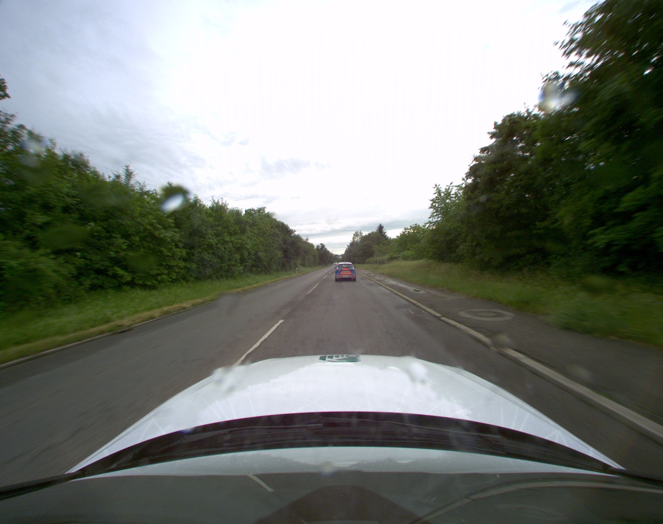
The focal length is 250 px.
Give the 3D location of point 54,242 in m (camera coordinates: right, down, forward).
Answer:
(-11.20, -0.70, 9.88)

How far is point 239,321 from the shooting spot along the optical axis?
7113 mm

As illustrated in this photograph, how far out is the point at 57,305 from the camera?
381 inches

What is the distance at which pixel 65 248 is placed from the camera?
11.5 meters

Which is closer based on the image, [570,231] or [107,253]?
[570,231]

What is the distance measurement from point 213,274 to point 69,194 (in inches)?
418

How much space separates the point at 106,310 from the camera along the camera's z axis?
30.0ft

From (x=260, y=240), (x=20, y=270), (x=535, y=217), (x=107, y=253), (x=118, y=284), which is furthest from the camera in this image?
(x=260, y=240)

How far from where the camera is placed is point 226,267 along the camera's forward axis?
2213 cm

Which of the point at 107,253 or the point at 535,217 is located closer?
the point at 535,217

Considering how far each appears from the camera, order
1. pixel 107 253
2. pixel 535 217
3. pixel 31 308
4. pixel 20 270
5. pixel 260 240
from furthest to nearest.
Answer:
pixel 260 240 > pixel 107 253 > pixel 535 217 > pixel 31 308 > pixel 20 270

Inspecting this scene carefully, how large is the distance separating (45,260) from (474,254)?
1910 cm

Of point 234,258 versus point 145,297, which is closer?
point 145,297

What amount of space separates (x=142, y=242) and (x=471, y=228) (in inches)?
736

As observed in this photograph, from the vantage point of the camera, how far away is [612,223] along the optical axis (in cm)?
696

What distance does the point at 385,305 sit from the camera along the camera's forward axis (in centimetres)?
880

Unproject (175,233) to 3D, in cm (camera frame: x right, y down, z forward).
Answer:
(-1038, -170, 1604)

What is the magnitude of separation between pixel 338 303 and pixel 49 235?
12.0 m

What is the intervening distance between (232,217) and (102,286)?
14309mm

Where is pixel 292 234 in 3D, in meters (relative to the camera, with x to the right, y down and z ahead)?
(-8.04, -4.72, 45.91)

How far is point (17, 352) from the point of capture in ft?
16.2

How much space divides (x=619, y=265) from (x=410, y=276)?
1012cm

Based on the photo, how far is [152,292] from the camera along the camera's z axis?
1355 cm
